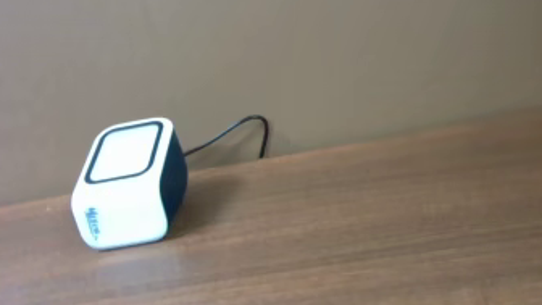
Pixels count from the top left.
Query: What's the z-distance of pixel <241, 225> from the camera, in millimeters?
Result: 525 mm
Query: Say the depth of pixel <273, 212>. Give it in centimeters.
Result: 53 cm
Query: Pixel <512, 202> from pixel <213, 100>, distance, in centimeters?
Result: 36 cm
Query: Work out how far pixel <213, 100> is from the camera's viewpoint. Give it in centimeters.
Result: 64 cm
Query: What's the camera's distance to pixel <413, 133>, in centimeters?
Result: 62 cm
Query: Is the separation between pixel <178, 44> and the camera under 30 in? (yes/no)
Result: Yes
